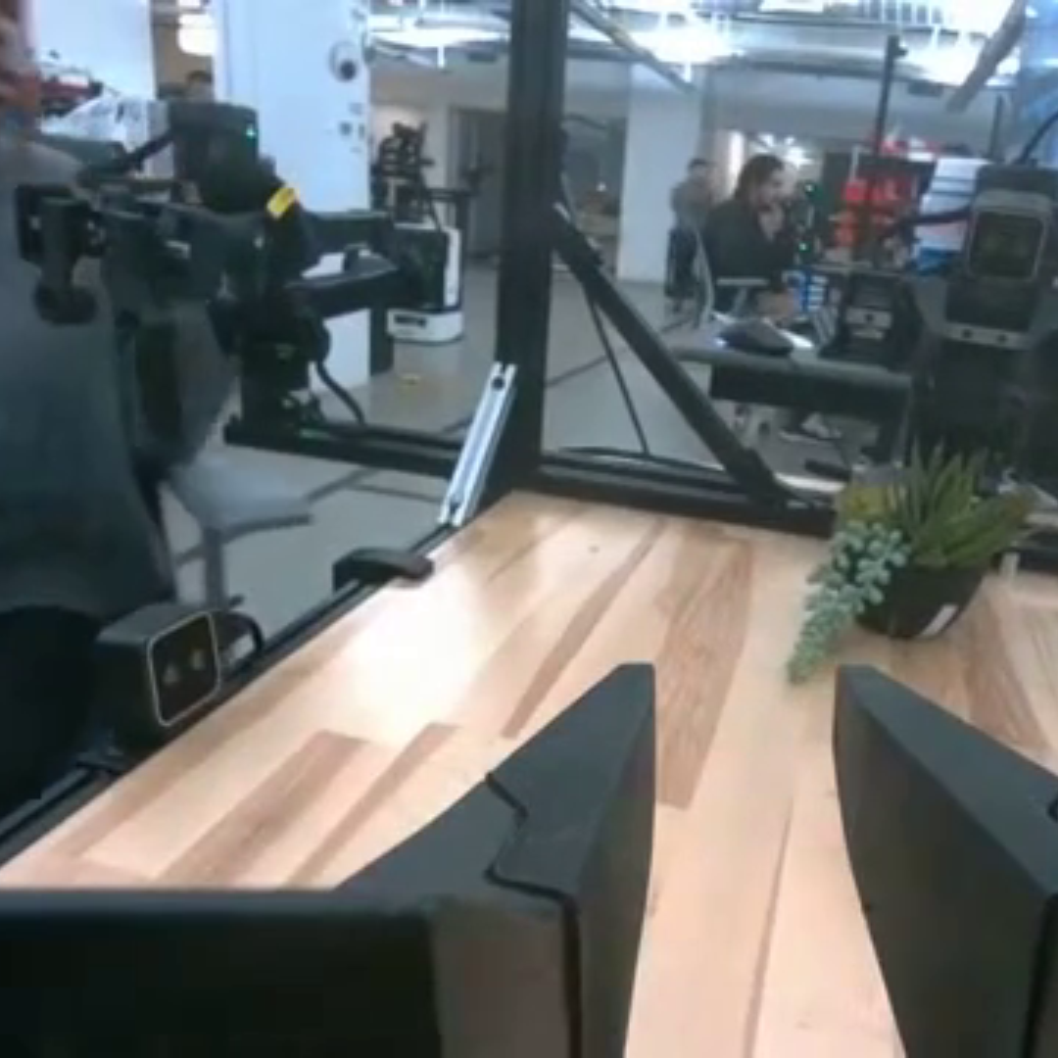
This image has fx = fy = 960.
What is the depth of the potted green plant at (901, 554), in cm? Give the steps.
True span ≈ 16.1 cm
Endpoints: (813, 672), (976, 456)
Span in the image = √((976 - 813)² + (672 - 456)²) = 271 px
Depth = focal length × true span / span in the image = 960 × 16.1 / 271 = 57.0 cm
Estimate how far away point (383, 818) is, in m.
0.392
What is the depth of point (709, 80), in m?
4.221
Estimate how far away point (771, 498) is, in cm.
79.0
